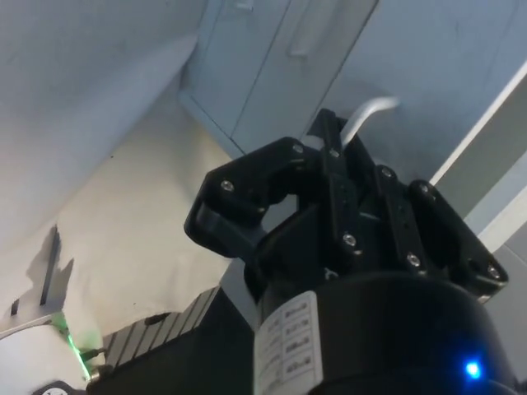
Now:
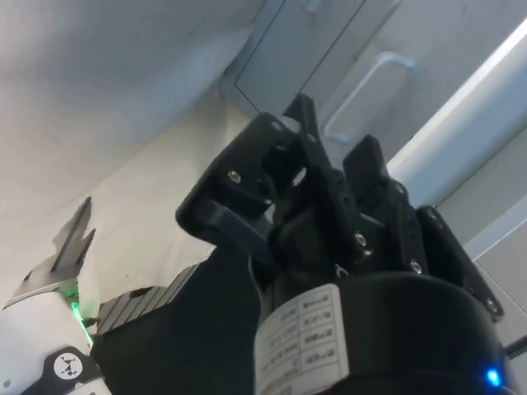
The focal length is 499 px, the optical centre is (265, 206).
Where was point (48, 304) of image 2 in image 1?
[39, 337]
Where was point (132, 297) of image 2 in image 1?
[148, 324]
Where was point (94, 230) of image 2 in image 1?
[72, 260]
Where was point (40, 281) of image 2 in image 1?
[30, 315]
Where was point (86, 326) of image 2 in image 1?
[88, 357]
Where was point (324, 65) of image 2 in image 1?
[266, 65]
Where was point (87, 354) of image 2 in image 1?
[80, 388]
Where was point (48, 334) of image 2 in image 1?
[35, 369]
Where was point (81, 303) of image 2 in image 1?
[75, 335]
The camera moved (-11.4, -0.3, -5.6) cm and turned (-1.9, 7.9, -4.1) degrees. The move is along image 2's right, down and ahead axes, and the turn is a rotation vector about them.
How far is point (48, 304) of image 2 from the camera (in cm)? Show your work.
Same point in image 1: (39, 337)
Lens distortion: small
Corrected for the turn = (39, 337) rotated by (1.9, -7.9, 4.1) degrees = (-57, 309)
Shift in x = -57 - 48 = -105 px
Pixels from centre = -57 - 265 = -322 px
Depth = (focal length * move right - pixels from centre * move ahead) / shift = (499 * (-11.4) - (-322) * (-5.6)) / (-105) = (-5688.6 - 1803.2) / (-105) = -7491.8 / (-105) = 71.4 cm
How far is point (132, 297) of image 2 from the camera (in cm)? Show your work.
Same point in image 1: (148, 324)
Lens distortion: small
Corrected for the turn = (148, 324) rotated by (1.9, -7.9, 4.1) degrees = (66, 300)
Shift in x = 66 - 132 = -66 px
Pixels from centre = 66 - 265 = -199 px
Depth = (focal length * move right - pixels from centre * move ahead) / shift = (499 * (-11.4) - (-199) * (-5.6)) / (-66) = (-5688.6 - 1114.4) / (-66) = -6803 / (-66) = 103.1 cm
